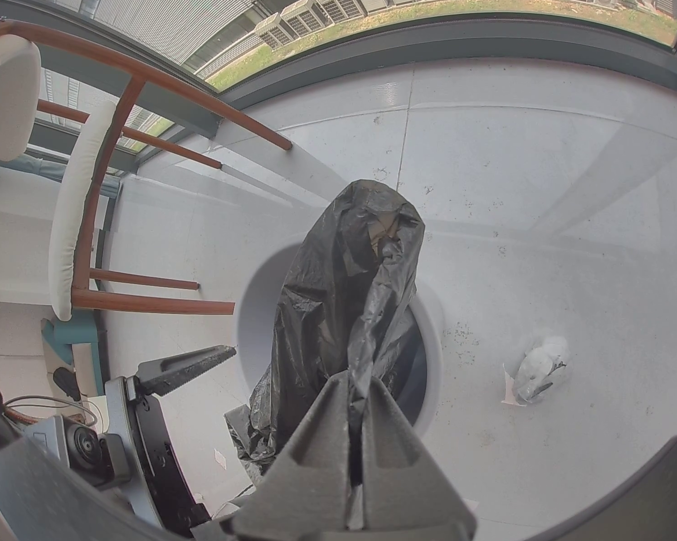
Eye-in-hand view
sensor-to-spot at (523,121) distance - 0.289 m.
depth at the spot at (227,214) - 0.687 m.
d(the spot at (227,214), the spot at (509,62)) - 0.824 m.
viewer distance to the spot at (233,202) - 0.674 m.
